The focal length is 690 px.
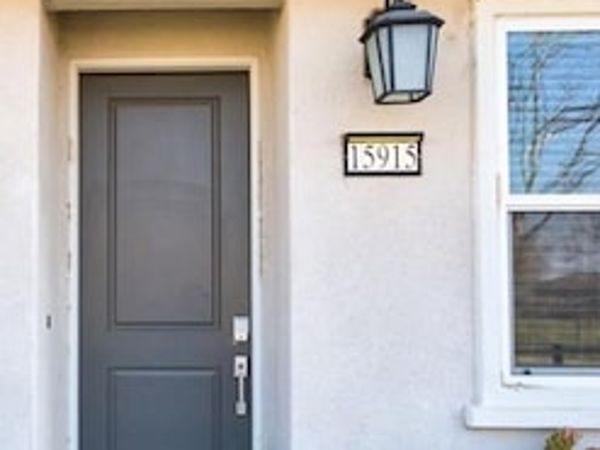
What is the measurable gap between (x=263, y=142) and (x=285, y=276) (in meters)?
0.70

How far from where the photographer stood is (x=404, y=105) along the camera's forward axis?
2.98 meters

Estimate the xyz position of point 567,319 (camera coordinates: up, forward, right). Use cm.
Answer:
(-40, 308, 104)

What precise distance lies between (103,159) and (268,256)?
3.06 ft

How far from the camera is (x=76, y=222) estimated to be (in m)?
3.16

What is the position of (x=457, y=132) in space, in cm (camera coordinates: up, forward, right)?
(36, 301, 60)

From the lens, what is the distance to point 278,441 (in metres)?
3.01

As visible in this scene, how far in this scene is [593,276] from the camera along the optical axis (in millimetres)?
3100

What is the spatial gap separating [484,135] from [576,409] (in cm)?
114

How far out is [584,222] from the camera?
3102 millimetres

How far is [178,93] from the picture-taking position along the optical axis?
11.0 ft

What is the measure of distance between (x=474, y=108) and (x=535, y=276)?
2.37 feet

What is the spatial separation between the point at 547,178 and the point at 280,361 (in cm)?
131

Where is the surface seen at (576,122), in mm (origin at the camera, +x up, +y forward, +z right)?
(398, 3132, 1071)

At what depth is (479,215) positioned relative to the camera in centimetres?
299

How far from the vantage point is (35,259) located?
2.66m

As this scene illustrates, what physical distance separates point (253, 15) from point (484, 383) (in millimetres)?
1901

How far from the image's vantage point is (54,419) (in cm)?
293
